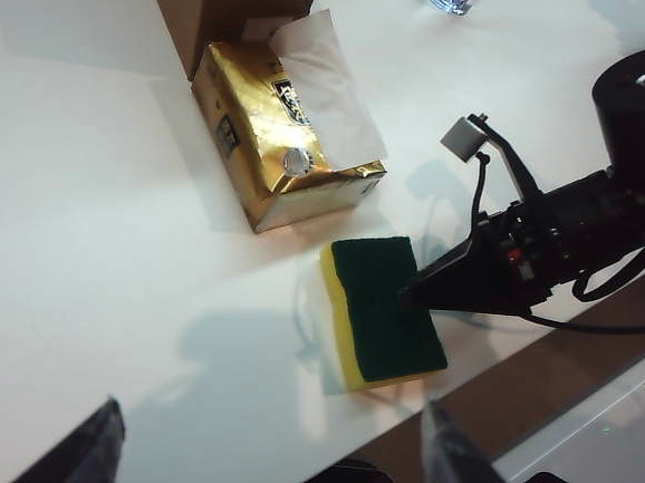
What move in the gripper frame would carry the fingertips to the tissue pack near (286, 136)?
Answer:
left: 18 mm, down: 43 mm, forward: 272 mm
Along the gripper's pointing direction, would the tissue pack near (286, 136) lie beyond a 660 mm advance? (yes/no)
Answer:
no
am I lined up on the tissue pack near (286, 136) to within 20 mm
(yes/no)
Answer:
no
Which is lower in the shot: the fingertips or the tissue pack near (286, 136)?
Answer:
the fingertips
